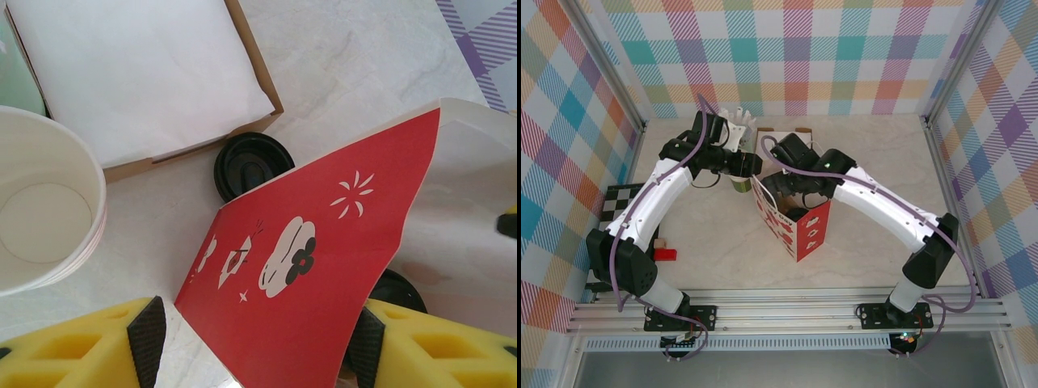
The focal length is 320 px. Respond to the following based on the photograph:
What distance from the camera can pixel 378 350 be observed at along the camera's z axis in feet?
0.238

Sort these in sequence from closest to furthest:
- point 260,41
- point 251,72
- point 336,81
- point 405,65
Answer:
point 251,72 → point 260,41 → point 336,81 → point 405,65

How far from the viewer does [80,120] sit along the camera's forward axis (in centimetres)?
26.9

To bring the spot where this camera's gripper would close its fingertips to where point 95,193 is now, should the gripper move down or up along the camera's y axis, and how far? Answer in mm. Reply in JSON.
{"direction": "up", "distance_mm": 36}

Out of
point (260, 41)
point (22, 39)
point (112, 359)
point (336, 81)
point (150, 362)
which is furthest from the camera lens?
point (336, 81)

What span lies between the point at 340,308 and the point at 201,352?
0.853 feet

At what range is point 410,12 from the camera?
54.5 cm

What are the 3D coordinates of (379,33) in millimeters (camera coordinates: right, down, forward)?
(200, -258, 502)

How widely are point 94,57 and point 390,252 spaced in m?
0.303

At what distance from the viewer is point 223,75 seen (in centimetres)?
32.9

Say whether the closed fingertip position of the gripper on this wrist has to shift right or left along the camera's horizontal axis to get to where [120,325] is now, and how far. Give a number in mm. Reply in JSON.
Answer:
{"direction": "left", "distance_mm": 31}

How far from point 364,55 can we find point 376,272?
47.5 cm

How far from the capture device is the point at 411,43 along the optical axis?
527 millimetres

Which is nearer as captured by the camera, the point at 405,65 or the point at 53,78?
the point at 53,78

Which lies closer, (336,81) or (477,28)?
(336,81)

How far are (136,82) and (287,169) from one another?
0.175 m

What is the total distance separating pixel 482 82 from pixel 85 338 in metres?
0.801

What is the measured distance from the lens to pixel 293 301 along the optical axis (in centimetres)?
11.3

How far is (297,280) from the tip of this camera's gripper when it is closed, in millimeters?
30

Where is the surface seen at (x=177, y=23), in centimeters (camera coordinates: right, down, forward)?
(-7.8, -17.6, 32.2)

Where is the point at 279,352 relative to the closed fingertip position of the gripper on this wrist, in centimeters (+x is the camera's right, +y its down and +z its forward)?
(0.8, 1.6, 0.9)

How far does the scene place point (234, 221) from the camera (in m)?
0.247

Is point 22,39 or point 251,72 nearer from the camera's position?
point 22,39

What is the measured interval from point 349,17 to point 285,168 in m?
0.296

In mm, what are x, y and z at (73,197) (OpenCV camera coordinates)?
(-140, 2, 245)

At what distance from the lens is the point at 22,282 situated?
0.460 ft

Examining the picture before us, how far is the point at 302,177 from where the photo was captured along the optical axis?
0.173 m
